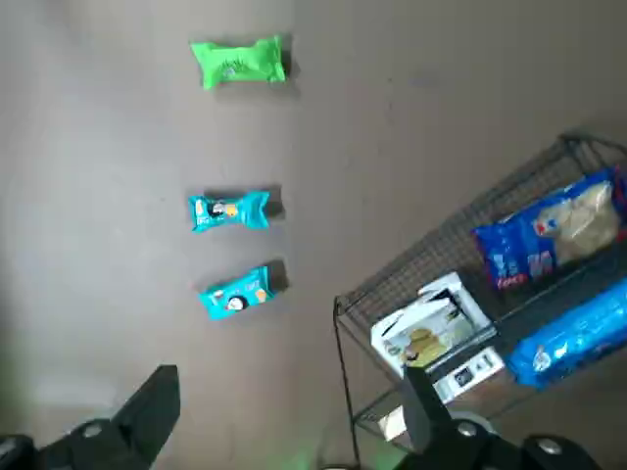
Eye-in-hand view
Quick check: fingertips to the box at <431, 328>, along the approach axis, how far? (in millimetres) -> Something like 371 millimetres.
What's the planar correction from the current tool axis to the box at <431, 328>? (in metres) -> The gripper should go 0.173 metres right and 0.119 metres down.
